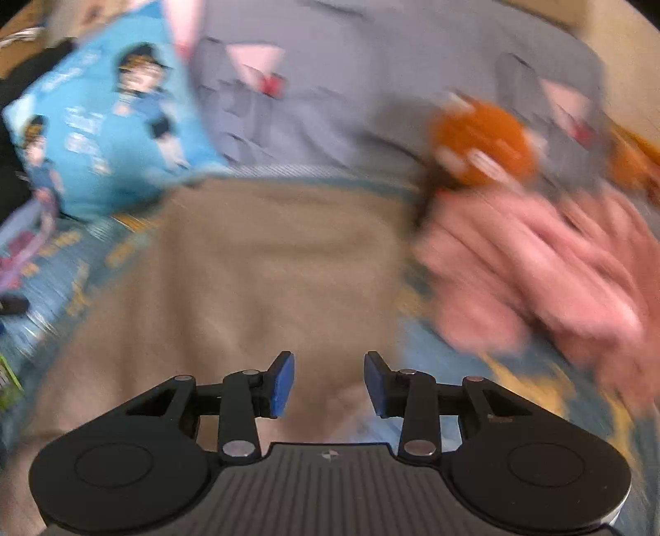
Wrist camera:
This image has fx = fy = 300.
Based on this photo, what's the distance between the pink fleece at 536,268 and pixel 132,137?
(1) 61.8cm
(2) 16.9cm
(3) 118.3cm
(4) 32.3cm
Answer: (1)
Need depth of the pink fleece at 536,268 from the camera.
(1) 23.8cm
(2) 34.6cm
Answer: (1)
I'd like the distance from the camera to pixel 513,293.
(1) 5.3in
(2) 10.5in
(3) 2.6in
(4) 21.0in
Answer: (2)
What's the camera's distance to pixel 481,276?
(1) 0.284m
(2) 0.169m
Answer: (1)
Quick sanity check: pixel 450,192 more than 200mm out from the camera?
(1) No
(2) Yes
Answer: (2)
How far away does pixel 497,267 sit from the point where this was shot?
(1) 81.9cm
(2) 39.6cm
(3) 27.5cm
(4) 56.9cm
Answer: (3)
